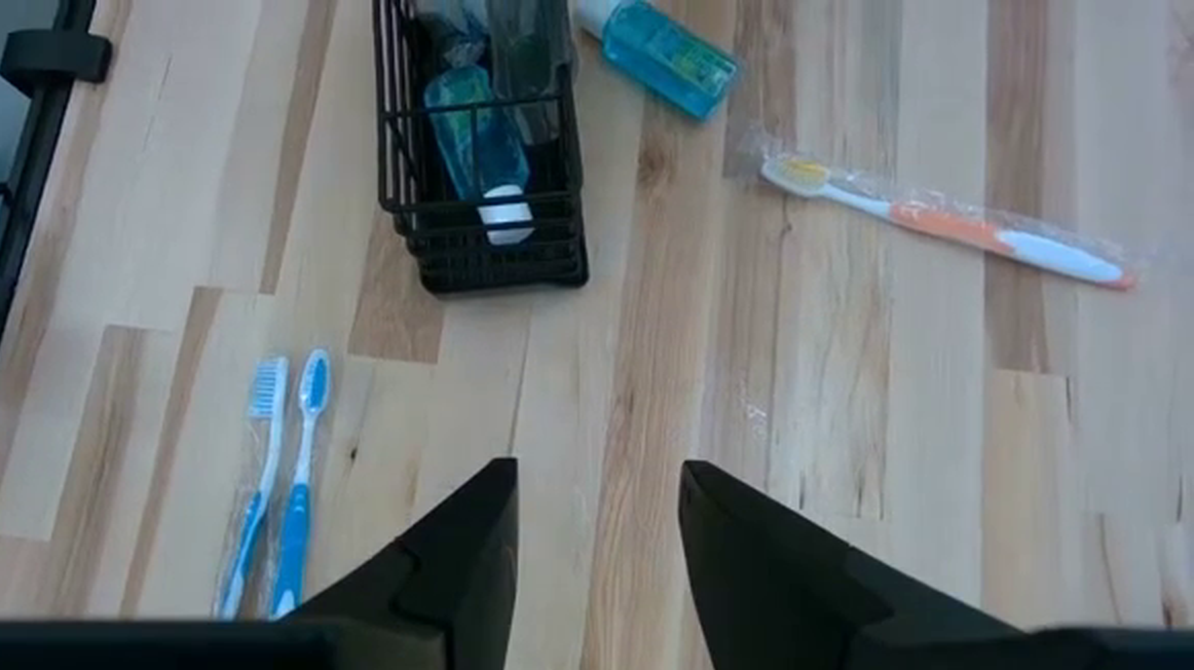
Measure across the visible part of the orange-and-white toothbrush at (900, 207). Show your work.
Real size ≈ 18.5 cm
Edges: (762, 165), (1134, 278)
Size in pixels = √((1134 - 762)² + (278 - 165)²) = 389 px
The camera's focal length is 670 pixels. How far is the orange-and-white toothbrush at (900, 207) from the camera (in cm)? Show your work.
Distance = focal length · real size / size in pixels = 670 · 18.5 / 389 = 31.9 cm
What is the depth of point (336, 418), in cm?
32.8
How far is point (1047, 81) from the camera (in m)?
0.34
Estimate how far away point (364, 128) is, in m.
0.36
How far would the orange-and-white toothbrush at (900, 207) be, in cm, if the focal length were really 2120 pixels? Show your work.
Distance = focal length · real size / size in pixels = 2120 · 18.5 / 389 = 100.8 cm
